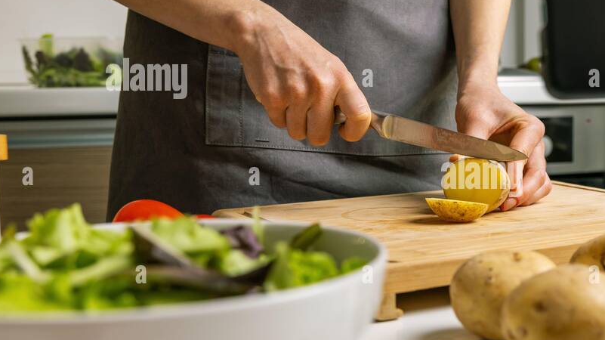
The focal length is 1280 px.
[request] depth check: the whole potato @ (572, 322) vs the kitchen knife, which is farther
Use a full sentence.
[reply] Depth comparison of the whole potato @ (572, 322) and the kitchen knife: the farther is the kitchen knife.
